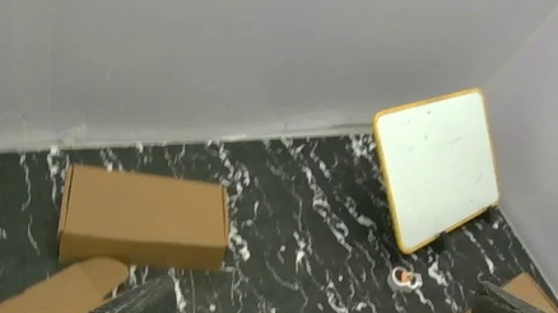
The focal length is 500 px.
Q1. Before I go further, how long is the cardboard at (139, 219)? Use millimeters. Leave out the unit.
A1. 180

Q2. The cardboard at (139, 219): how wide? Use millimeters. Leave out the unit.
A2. 106

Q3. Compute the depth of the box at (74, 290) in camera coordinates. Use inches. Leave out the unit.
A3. 21.0

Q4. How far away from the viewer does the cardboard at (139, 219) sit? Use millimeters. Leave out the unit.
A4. 559

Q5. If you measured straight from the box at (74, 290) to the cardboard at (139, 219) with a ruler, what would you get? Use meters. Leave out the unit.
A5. 0.102

